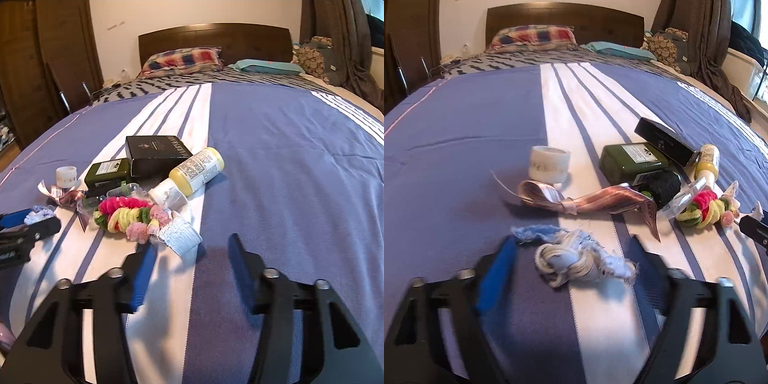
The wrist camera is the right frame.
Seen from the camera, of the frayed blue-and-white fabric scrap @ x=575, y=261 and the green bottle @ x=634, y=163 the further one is the green bottle.
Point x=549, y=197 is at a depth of 134 millimeters.
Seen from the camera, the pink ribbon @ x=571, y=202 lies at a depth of 135 millimeters.
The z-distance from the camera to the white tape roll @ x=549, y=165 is 144 millimeters.
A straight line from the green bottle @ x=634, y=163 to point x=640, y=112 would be 195 millimeters long.
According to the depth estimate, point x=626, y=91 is 377 millimeters from the camera.
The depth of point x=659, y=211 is 137 millimeters.
